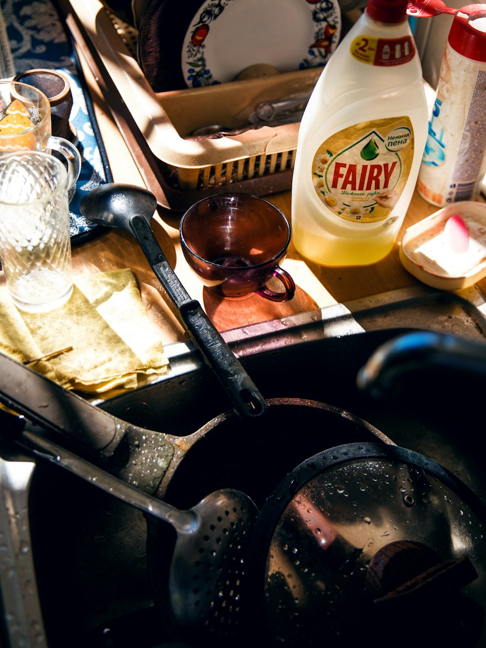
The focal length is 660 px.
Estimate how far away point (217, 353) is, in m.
0.730
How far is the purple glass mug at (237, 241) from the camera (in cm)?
80.6
